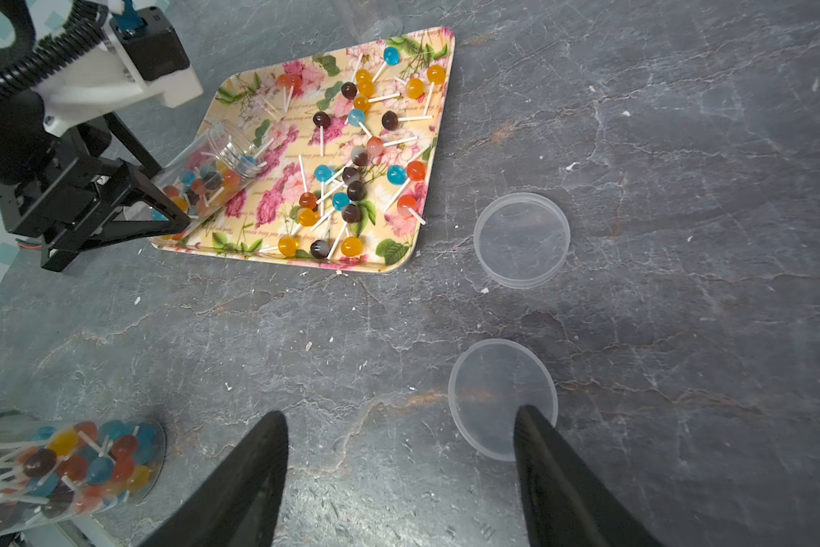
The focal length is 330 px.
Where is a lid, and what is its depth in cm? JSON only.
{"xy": [520, 234], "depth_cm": 20.5}
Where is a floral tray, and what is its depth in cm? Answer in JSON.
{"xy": [246, 228], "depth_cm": 30.8}
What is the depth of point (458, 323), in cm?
20.6
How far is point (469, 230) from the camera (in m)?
0.23
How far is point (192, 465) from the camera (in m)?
0.24
